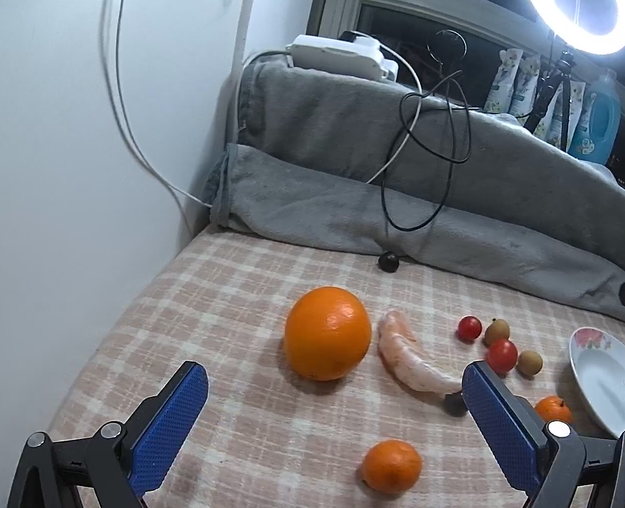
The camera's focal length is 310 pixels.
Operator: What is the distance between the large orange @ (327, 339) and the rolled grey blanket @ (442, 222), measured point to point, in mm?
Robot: 233 millimetres
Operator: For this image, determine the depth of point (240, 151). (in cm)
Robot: 35.8 centimetres
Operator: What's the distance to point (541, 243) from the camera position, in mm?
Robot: 351 millimetres
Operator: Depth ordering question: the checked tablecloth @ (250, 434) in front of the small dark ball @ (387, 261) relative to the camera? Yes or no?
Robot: Yes
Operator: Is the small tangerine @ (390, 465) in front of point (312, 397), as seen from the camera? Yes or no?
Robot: Yes
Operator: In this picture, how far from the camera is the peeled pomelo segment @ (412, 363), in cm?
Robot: 21.8 centimetres
